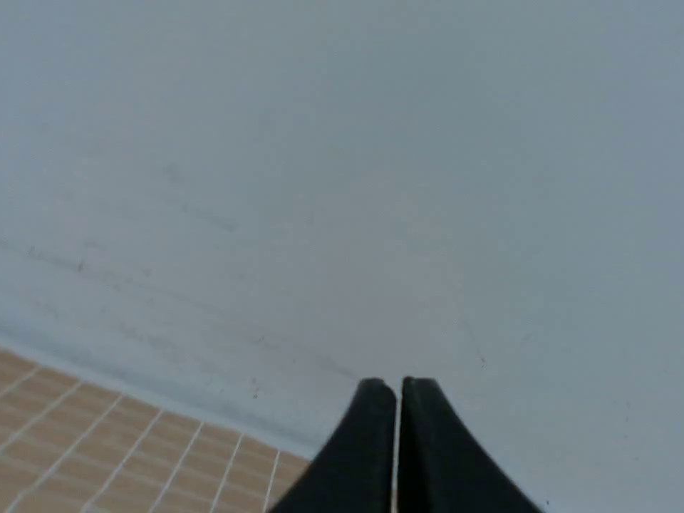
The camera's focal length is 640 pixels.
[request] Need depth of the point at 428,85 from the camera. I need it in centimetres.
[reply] 42.1cm
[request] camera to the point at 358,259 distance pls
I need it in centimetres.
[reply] 45.5cm
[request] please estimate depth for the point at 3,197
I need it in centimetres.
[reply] 44.8cm
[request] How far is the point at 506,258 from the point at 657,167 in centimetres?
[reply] 12.0cm
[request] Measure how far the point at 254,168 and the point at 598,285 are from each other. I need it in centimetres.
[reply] 25.8cm
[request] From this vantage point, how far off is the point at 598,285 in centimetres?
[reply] 45.6cm
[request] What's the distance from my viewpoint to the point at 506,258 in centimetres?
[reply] 45.2cm
